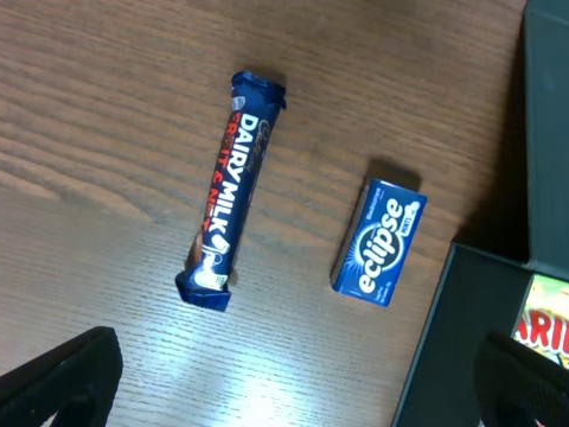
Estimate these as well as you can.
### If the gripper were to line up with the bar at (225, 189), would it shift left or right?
I'd say left.

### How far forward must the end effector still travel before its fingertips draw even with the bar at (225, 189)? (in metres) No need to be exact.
Roughly 0.14 metres.

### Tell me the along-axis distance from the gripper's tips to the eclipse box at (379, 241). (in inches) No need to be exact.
About 6 inches.

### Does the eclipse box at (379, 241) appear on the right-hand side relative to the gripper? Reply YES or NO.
YES.

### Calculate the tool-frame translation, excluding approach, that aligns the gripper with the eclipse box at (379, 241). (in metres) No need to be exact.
Go 0.06 metres to the right and 0.05 metres down.

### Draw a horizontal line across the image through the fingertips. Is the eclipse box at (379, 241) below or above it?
In the image, the eclipse box at (379, 241) is above the fingertips.

